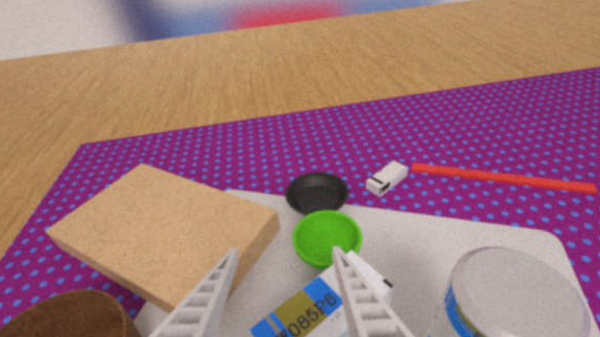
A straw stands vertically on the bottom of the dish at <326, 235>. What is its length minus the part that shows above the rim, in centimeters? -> 1.9 centimeters
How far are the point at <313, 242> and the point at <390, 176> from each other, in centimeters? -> 13.2 centimeters
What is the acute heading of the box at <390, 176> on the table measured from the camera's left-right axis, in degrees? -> 41 degrees
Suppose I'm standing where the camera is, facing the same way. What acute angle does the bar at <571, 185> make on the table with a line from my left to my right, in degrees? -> 18 degrees
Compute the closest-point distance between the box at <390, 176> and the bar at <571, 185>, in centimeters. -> 1.3 centimeters
